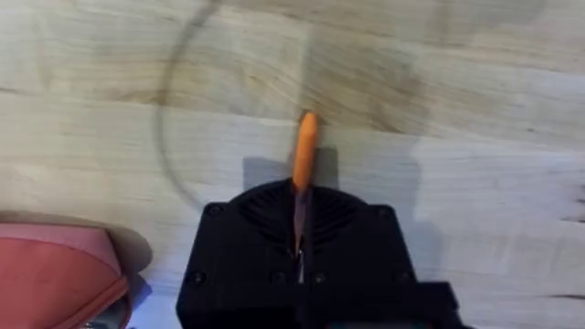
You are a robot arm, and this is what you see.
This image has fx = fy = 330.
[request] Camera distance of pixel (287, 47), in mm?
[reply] 182 millimeters
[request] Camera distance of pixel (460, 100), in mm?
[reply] 193 millimeters
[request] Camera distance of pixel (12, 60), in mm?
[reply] 183 millimeters
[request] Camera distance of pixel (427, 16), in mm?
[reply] 178 millimeters
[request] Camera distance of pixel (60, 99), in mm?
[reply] 190 millimeters
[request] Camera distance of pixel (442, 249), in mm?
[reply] 226 millimeters
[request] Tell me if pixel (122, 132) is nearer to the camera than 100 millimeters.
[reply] No
